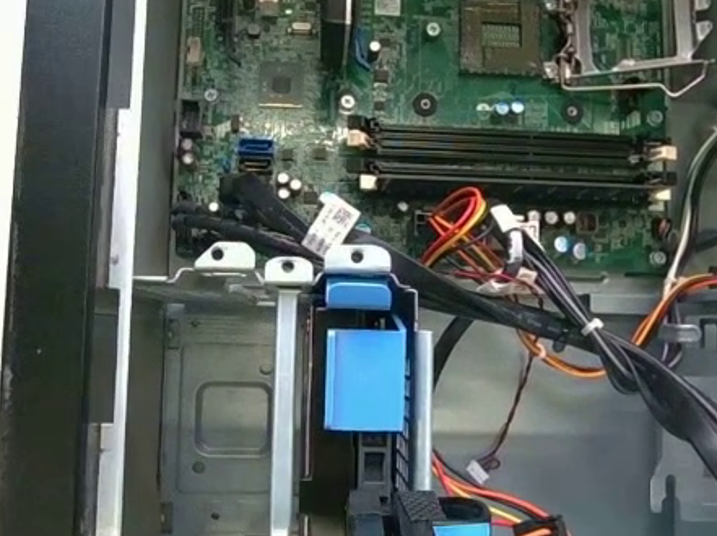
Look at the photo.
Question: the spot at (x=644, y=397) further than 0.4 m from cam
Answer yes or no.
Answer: No

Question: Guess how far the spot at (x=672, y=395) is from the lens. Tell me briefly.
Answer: Approximately 0.236 m.

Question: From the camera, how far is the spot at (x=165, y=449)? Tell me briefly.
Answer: Around 0.307 m.

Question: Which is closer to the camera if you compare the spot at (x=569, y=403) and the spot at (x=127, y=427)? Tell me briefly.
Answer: the spot at (x=127, y=427)

